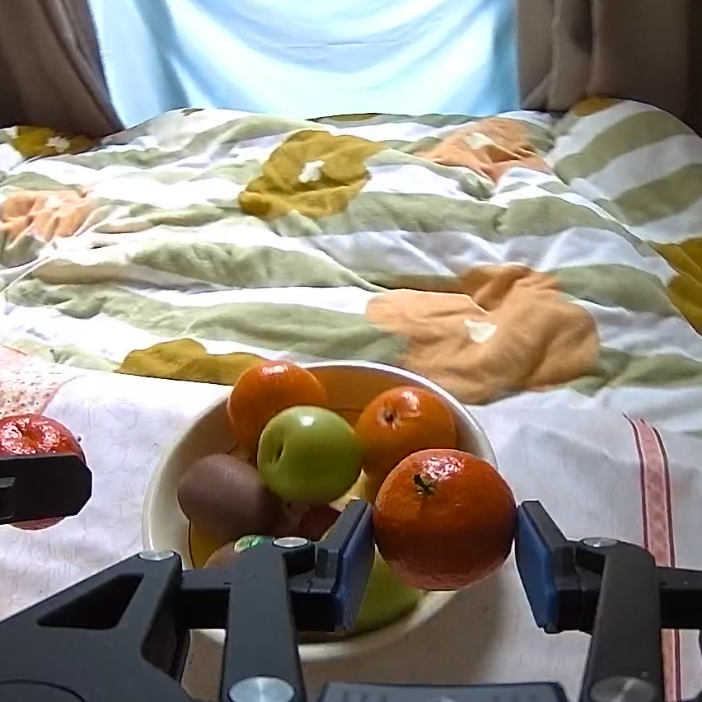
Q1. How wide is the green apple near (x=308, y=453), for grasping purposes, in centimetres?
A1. Approx. 5.6 centimetres.

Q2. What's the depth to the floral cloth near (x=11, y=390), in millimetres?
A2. Approx. 447 millimetres.

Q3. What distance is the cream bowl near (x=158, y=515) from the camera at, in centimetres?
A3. Approx. 31.8 centimetres.

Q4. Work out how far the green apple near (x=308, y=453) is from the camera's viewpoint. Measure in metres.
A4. Approx. 0.303 metres.

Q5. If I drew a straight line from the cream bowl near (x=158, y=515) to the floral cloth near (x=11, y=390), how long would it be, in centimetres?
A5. Approx. 26.1 centimetres.

